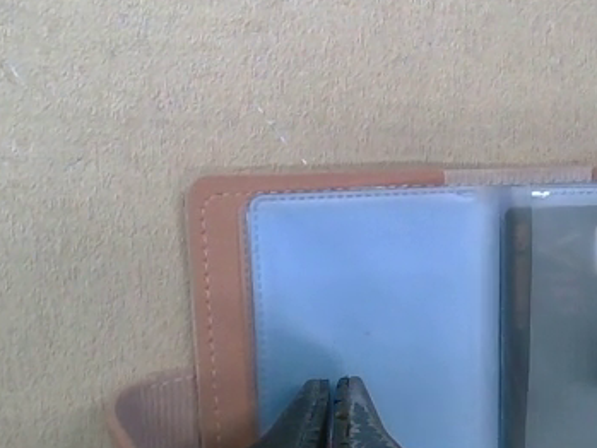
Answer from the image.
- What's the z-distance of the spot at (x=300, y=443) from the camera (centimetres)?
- Somewhere near 9.9 centimetres.
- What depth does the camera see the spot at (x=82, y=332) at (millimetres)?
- Depth: 145 millimetres.
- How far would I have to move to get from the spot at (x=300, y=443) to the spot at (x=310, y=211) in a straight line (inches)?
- 2.4 inches or so.
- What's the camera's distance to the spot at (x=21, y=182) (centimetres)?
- Approximately 14.2 centimetres.
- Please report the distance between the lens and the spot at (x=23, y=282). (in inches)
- That's 5.6 inches.
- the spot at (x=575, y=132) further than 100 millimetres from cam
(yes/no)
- Yes.
